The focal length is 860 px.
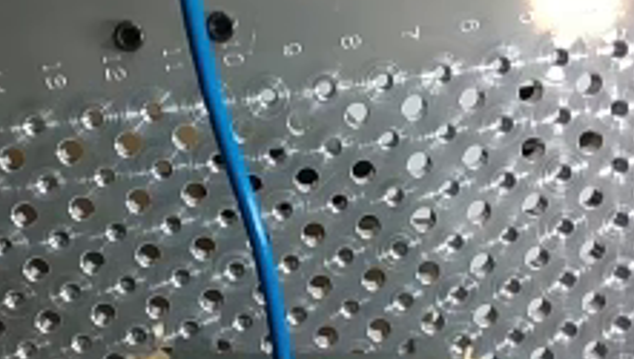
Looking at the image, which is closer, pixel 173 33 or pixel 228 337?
pixel 173 33

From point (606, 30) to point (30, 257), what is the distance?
0.704 feet

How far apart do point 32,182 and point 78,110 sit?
30 mm

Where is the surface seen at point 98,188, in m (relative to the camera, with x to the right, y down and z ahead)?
(-0.076, 0.003, 0.302)

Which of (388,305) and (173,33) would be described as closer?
(173,33)

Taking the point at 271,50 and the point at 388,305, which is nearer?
the point at 271,50

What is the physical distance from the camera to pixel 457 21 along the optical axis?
29.9 cm

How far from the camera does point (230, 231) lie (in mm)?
308

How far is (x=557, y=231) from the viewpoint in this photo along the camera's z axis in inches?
12.45

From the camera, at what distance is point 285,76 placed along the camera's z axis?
11.74 inches

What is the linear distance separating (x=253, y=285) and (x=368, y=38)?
96 mm

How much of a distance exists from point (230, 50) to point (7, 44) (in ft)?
0.242

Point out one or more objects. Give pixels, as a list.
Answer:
- blue cable [225,139]

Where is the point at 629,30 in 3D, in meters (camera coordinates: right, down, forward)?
(0.106, -0.050, 0.303)

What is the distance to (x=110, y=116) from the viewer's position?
0.297 m

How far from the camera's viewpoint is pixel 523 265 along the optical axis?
0.317 meters

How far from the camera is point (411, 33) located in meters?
0.298

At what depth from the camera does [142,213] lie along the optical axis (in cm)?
30.4
